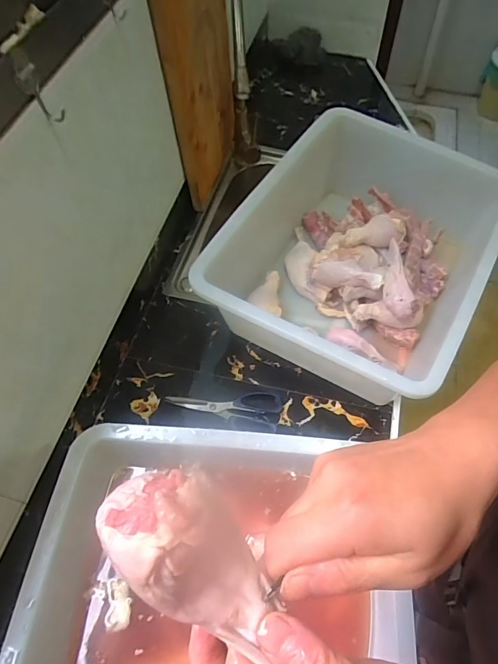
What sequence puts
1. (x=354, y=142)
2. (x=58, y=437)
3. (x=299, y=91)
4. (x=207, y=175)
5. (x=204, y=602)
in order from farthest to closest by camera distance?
(x=299, y=91) → (x=207, y=175) → (x=354, y=142) → (x=58, y=437) → (x=204, y=602)

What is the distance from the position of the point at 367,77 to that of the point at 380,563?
4.184ft

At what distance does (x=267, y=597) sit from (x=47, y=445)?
43.5 centimetres

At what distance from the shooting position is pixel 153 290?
0.771m

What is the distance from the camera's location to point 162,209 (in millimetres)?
746

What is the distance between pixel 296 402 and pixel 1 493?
1.308 ft

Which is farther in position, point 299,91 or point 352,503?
point 299,91

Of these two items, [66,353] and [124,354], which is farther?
[124,354]

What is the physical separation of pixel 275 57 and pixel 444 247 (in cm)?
66.1

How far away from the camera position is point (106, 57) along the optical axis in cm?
52.9

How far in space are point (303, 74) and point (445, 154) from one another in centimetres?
54.2

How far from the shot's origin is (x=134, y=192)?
0.625m

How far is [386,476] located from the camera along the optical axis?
18.7cm

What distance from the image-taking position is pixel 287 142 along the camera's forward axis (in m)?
1.002

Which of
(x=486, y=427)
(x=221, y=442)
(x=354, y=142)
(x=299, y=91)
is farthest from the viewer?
(x=299, y=91)

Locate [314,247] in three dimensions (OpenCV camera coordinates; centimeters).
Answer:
(13.0, -15.3, 80.0)

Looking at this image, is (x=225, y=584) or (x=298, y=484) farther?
(x=298, y=484)

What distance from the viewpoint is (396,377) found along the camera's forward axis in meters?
0.503

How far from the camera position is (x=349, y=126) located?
2.464ft

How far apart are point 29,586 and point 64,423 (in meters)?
0.212

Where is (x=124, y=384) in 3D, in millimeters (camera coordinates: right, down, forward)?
(-195, 91, 671)

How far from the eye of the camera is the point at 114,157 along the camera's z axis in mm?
565

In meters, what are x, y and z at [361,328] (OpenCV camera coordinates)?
(0.199, -0.001, 0.703)
